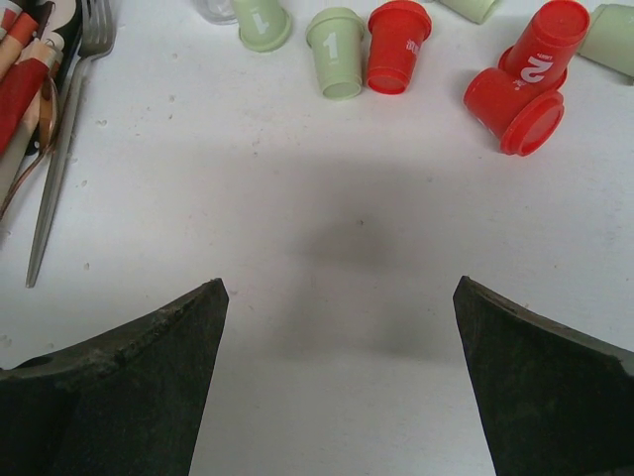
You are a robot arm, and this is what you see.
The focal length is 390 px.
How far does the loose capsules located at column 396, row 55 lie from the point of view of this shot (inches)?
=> 8.4 in.
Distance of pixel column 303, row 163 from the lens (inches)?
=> 9.2 in.
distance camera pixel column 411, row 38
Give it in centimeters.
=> 21.5 cm.
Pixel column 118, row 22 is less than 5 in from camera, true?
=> No.
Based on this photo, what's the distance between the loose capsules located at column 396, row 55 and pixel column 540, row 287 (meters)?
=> 0.145 m.
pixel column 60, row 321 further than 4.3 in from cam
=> Yes.
